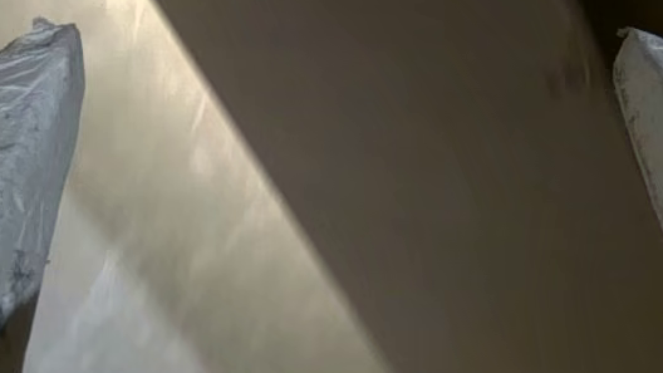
Question: Tell me whether pixel <310, 293> is closer to the camera than pixel <172, 59>.
Answer: no

Question: Compute the norm of the vector from pixel <172, 59> to pixel <172, 82>. Don't use digits.
Answer: two centimetres

Question: What's the depth of pixel <224, 8> in this frame? Don't use digits.
Answer: thirty-three centimetres

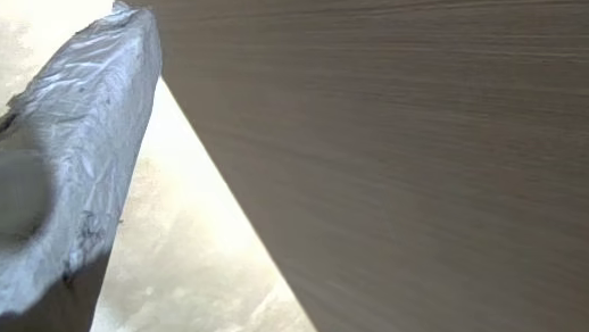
Question: Compute the norm of the vector from pixel <235, 283> to pixel <183, 313>. Don't use digits.
Answer: four centimetres

Question: What's the depth of pixel <207, 204> in this frame? Don't use digits.
Answer: fifty-three centimetres

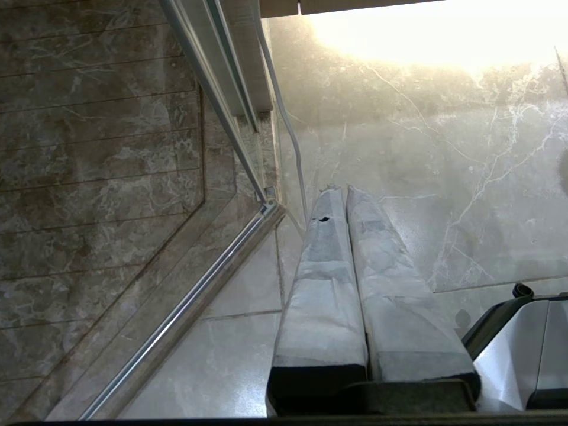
Question: Compute the norm of the vector from pixel <131, 38> to pixel <161, 138>. Don't use digits.
Answer: twenty-three centimetres

Question: What's the depth of pixel <86, 103> in this frame? Don't use digits.
Answer: seventy-five centimetres

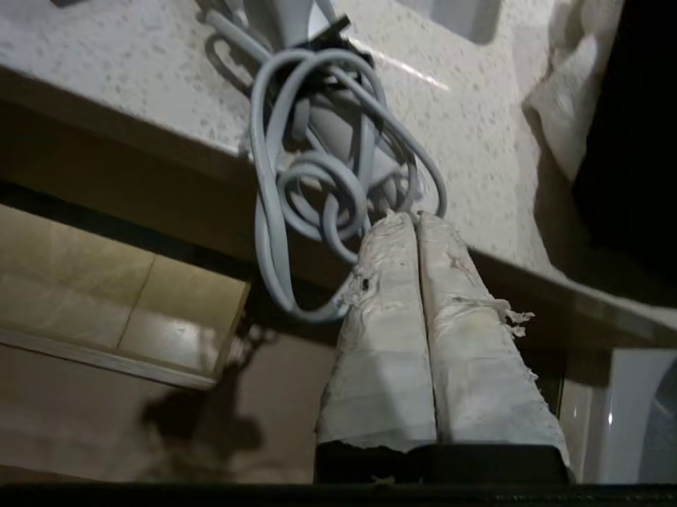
Question: Compute the norm of the vector from pixel <229, 67> to pixel <70, 461>. Don't use digits.
Answer: sixty-six centimetres

Question: What's the depth of pixel <481, 182> in this frame? Don't use digits.
Answer: twenty-six centimetres

